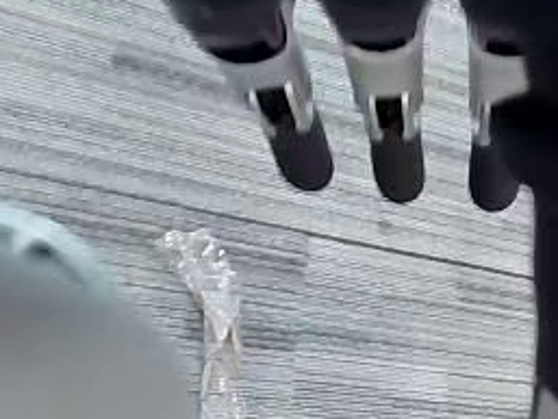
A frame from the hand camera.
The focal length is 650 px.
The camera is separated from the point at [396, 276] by 620 millimeters.
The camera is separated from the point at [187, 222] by 593 millimeters.
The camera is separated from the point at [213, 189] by 604 millimeters.
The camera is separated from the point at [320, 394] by 579 millimeters.
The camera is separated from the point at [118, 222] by 582 millimeters.
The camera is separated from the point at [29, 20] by 604 millimeters.
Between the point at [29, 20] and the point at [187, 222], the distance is 186 millimeters.
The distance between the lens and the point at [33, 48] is 599 millimeters.
